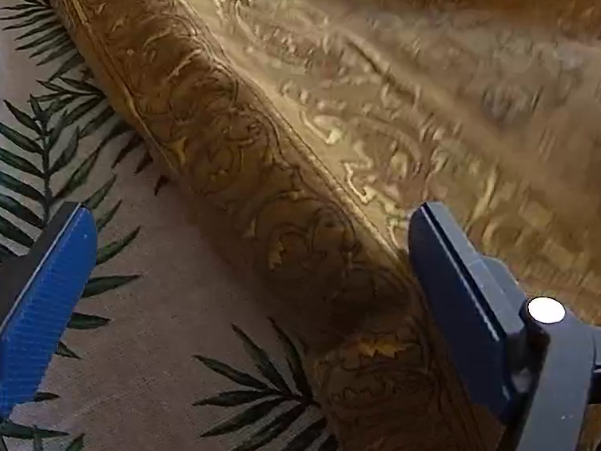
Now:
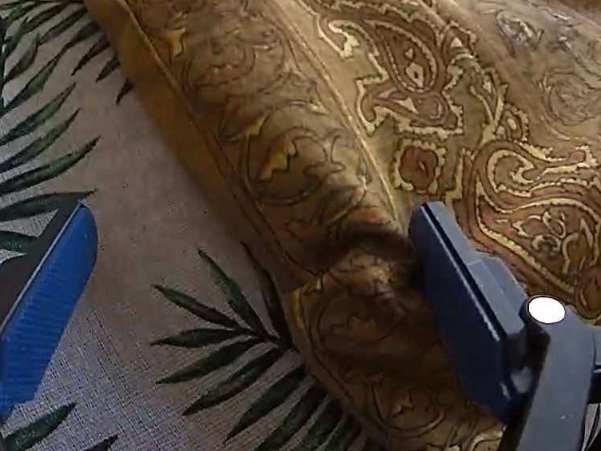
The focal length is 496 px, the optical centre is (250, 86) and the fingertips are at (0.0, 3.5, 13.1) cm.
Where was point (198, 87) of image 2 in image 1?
[203, 193]
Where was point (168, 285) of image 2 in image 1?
[206, 355]
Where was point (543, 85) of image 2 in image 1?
[540, 147]
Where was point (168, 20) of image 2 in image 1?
[172, 130]
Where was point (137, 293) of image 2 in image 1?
[180, 362]
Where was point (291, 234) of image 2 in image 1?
[306, 308]
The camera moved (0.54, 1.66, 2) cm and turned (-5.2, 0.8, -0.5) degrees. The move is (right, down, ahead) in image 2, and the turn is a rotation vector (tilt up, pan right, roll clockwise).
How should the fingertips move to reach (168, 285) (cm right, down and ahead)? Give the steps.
In image 1: (206, 355)
Lens distortion: noticeable, but triangulation still works here
Without the rotation = (206, 355) rotated by (5.2, -0.8, 0.5) degrees = (199, 299)
Parallax in x = 199 - 168 = 31 px
Pixels from centre = 199 - 250 = -51 px
Depth = (focal length * move right - pixels from centre * move ahead) / parallax = (496 * 0.54 - (-51) * 2) / 31 = (267.84 - (-102)) / 31 = 369.84 / 31 = 11.9 cm
Right of the camera: about -2.1 cm
Down from the camera: about 5.1 cm
From the fingertips = (right, down, depth) - fingertips = (-2.1, 5.1, 11.9) - (0.0, 3.5, 13.1) = (-2.1, 1.6, -1.2) cm
Between the fingers? maybe
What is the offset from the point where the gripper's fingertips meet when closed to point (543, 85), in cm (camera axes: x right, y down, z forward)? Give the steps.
In image 1: (540, 147)
Lens distortion: too large to triangulate
Estimated depth: about 16.1 cm
Right of the camera: about 10.9 cm
Down from the camera: about 0.0 cm
From the fingertips = (right, down, depth) - fingertips = (10.9, 0.0, 16.1) - (0.0, 3.5, 13.1) = (10.9, -3.5, 3.0) cm
Between the fingers? no
